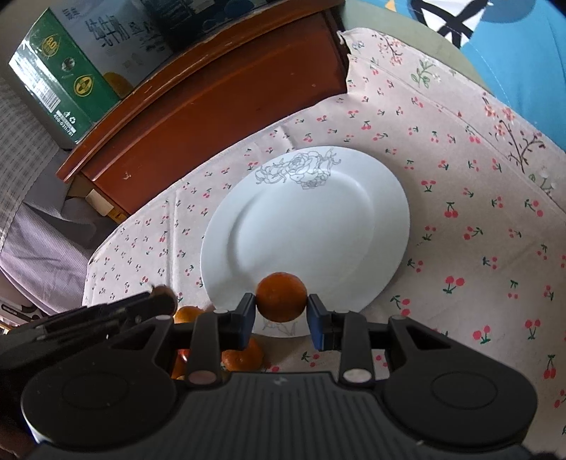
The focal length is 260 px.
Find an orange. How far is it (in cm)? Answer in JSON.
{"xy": [279, 294], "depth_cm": 13.7}
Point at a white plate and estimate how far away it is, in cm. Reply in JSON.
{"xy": [321, 214], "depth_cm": 24.5}
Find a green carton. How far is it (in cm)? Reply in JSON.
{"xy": [73, 110], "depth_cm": 24.9}
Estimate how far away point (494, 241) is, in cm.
15.6
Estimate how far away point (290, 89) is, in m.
0.331
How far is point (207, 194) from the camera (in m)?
0.349
